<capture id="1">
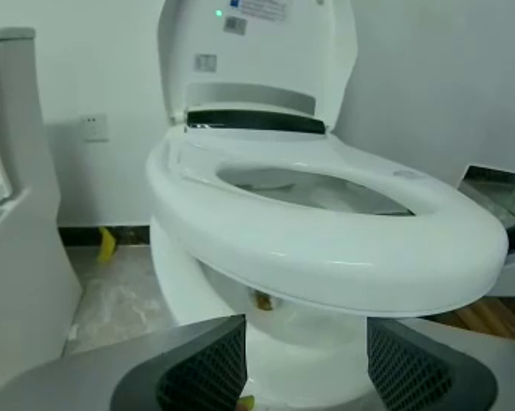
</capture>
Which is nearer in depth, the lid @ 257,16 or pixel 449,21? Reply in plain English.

Looks like the lid @ 257,16.

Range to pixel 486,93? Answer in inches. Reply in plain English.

Roughly 25.7 inches.

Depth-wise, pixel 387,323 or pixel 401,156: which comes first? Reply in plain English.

Pixel 387,323 sits closer.

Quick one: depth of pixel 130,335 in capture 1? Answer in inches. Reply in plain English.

21.9 inches from the camera.

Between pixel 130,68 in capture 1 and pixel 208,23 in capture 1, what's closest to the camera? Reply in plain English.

That would be pixel 208,23 in capture 1.

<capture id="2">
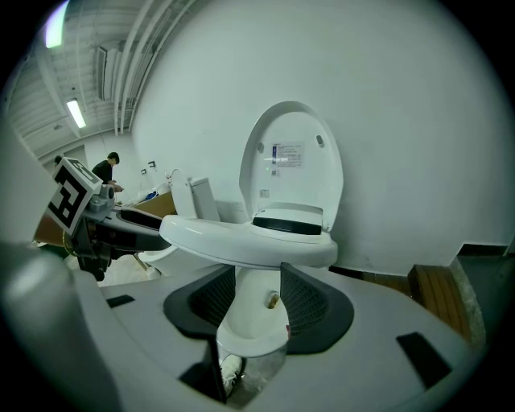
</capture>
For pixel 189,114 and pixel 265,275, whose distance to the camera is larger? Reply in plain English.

Pixel 189,114, it's more distant.

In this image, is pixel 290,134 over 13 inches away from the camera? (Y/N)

Y.

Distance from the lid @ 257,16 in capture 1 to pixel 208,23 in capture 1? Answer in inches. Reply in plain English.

Somewhere around 4.5 inches.

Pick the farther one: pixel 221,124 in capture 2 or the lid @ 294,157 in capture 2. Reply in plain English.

Pixel 221,124 in capture 2 sits farther back.

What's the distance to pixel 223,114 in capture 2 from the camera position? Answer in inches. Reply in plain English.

Roughly 26.9 inches from the viewpoint.

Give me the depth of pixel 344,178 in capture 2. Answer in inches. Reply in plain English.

Around 18.9 inches.

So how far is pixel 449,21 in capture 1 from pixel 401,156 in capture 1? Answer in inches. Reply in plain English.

Straight line: 22.9 inches.

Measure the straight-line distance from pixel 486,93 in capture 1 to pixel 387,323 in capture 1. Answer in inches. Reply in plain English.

That's roughly 50.8 inches.

